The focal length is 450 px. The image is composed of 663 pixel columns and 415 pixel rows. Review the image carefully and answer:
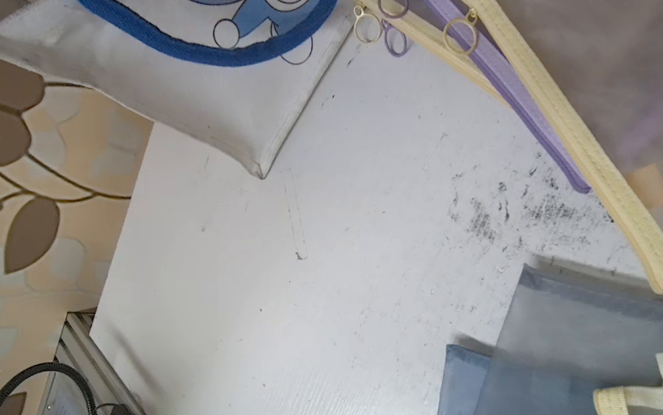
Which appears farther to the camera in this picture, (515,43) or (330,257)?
(330,257)

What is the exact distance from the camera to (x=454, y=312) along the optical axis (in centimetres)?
32.1

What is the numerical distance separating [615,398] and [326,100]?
0.326m

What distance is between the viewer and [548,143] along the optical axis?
27.6cm

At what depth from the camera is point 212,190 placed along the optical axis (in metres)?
0.542

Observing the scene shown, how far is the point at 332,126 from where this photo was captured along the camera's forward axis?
436 mm

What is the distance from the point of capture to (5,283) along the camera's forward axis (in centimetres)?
65.5

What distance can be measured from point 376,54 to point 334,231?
0.149m

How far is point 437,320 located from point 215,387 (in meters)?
0.272

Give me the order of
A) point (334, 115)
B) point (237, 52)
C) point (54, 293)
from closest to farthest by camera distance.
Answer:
point (237, 52) → point (334, 115) → point (54, 293)

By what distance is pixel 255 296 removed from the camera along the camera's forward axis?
0.459 m

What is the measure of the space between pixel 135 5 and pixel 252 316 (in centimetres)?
27.1

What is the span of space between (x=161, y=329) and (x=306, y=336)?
9.84 inches

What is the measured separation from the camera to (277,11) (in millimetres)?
393

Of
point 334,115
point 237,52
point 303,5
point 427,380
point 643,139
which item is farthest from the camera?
point 334,115

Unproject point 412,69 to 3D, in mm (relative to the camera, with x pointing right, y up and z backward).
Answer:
(67, 104, -392)

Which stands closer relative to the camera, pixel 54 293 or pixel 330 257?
pixel 330 257

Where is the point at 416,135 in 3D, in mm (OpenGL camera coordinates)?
(69, 52, -375)

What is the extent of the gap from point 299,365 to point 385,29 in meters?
0.285

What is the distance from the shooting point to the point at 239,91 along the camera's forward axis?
0.418m

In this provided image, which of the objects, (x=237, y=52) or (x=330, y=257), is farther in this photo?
(x=330, y=257)

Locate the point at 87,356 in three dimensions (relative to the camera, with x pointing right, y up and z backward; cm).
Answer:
(-36.5, -21.0, -66.0)

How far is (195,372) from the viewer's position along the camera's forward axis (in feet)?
1.637
